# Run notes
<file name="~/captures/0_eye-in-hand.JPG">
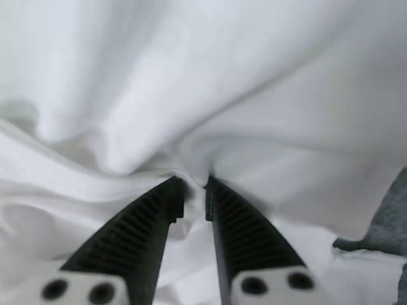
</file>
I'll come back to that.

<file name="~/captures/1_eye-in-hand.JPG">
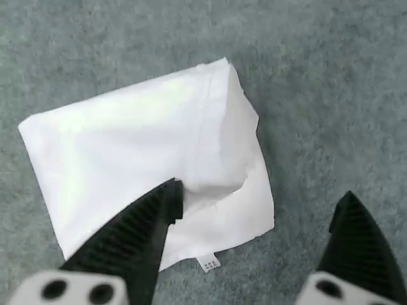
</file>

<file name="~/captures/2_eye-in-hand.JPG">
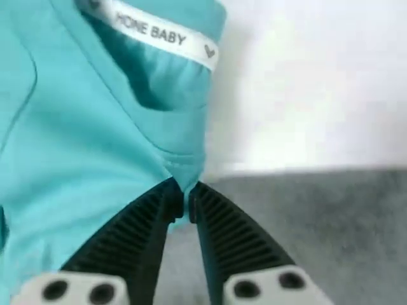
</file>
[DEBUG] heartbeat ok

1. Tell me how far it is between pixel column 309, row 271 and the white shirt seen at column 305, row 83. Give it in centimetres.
15
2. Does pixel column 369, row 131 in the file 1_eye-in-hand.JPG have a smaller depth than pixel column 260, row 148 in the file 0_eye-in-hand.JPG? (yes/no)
no
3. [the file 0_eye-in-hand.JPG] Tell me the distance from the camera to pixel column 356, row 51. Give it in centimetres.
9
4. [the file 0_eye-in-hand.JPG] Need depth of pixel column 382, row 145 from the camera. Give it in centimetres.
11
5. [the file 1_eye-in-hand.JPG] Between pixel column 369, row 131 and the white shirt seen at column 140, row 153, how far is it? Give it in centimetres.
19
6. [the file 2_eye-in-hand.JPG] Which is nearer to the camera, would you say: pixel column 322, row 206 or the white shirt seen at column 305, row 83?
white shirt seen at column 305, row 83
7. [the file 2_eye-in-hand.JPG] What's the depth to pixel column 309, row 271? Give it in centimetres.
23
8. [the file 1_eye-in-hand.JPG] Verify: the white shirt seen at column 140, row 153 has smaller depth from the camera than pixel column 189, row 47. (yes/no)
yes
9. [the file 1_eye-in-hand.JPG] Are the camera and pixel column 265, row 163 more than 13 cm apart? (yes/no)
yes
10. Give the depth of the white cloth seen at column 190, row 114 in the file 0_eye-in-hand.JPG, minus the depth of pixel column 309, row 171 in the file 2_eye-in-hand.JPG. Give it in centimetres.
-8
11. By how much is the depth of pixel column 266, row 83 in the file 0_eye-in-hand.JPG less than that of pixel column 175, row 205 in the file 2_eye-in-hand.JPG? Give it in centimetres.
3
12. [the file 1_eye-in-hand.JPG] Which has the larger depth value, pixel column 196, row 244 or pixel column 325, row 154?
pixel column 325, row 154
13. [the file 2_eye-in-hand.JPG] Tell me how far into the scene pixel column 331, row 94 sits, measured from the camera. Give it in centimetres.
16
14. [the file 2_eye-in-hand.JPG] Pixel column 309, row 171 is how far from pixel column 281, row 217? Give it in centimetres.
4
